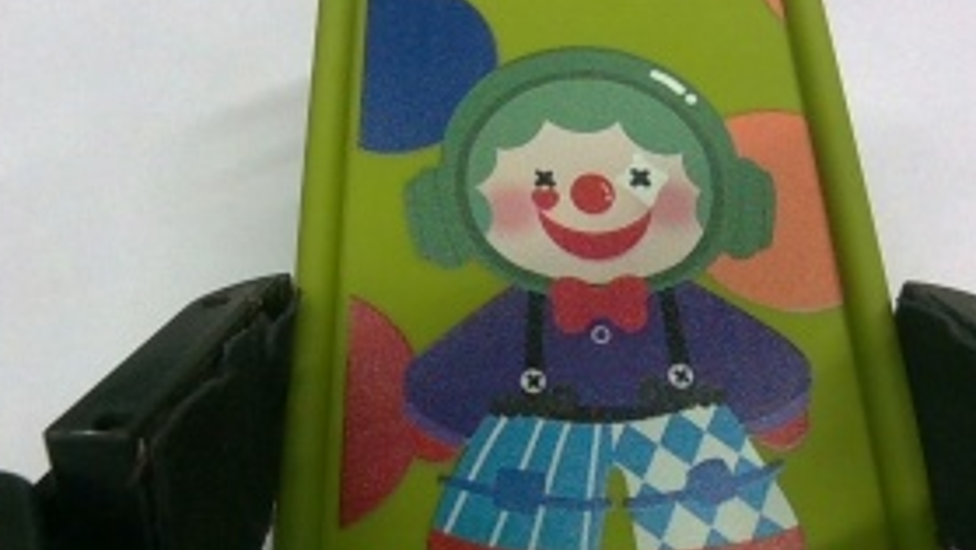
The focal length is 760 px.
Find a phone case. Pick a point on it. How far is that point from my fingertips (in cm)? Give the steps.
Where the fingertips would meet: at (591, 342), depth ≈ 11.2 cm
Phone case: at (606, 530), depth ≈ 7.6 cm
Forward = object depth − fingertip depth = 7.6 − 11.2 = -3.6 cm
Right of the fingertips ≈ -0.2 cm
Down from the fingertips ≈ 1.7 cm
Distance = √(forward² + right² + down²) = √((-3.6)² + (-0.2)² + 1.7²) = 4.0 cm
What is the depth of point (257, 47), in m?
0.214
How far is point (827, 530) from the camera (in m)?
0.077
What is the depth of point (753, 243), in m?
0.088
